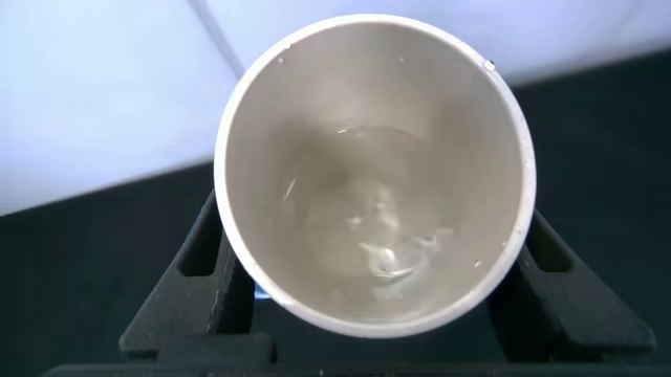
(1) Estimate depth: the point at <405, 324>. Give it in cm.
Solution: Approx. 6.5 cm
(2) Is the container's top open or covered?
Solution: Open
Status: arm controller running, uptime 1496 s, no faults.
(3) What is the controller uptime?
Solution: 1496 s
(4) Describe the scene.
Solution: A pale, round cup is held between two dark gripper fingers, seen from above its rim. Clear liquid is inside, with a few droplets on the cup's wall and rim. The background is blurry, white at the top and dark below.
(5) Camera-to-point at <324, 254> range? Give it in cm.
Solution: Approx. 12.3 cm
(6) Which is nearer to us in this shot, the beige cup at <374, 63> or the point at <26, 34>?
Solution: The beige cup at <374, 63>
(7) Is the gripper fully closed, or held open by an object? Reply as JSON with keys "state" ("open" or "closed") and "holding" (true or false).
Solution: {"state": "open", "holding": true}
